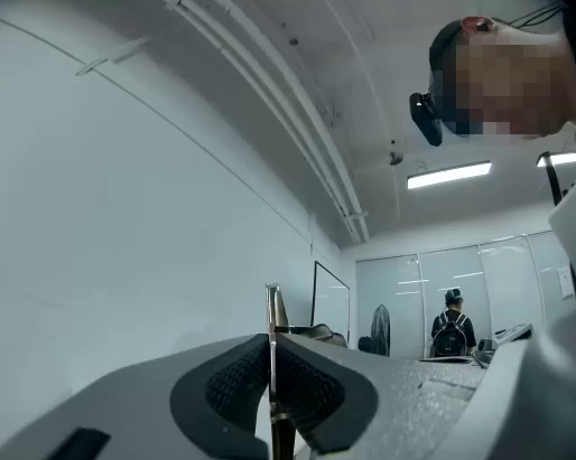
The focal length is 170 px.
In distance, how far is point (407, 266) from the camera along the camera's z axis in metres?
2.545

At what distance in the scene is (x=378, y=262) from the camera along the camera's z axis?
9.269 feet

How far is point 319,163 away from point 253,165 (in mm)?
743

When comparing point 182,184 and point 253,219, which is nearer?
point 182,184

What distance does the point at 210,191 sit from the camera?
3.420 feet

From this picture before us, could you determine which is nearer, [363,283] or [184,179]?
[184,179]

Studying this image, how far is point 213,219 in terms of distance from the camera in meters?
1.015

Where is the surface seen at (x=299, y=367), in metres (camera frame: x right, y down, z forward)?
(0.007, 0.070, 0.070)

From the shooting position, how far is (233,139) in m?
1.377

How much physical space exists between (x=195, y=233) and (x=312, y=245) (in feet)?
5.202

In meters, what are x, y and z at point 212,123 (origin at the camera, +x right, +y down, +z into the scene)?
(-0.591, -0.883, 1.190)

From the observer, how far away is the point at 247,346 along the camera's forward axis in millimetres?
78

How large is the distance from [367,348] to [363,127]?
2.626 m

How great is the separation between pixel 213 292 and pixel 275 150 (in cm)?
174.4

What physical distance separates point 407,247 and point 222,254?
3.040 metres

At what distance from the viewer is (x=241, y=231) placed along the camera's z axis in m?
1.205

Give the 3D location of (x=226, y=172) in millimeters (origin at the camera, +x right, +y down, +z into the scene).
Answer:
(-459, -446, 1221)

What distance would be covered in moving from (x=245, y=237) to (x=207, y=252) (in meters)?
0.355

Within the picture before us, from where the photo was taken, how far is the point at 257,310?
1.135 metres

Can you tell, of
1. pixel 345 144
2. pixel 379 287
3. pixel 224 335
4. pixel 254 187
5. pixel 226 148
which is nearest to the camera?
pixel 224 335

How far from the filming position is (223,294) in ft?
3.060

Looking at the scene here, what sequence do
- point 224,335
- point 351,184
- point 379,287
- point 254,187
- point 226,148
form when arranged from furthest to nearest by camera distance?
point 379,287 > point 351,184 > point 254,187 > point 226,148 > point 224,335

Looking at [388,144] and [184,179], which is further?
[388,144]
